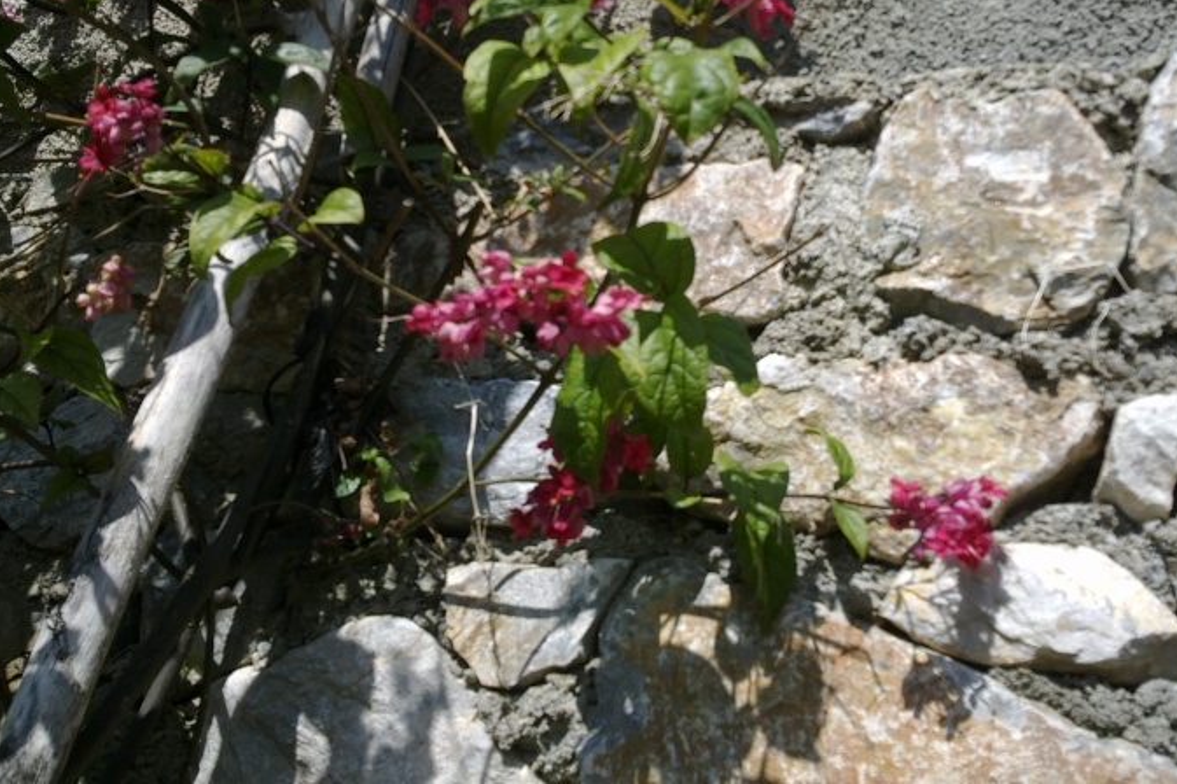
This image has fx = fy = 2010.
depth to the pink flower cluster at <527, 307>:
1.1m.
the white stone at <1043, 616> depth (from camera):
1.2m.
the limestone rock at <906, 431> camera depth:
1.3m.
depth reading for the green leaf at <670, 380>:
1.1m.
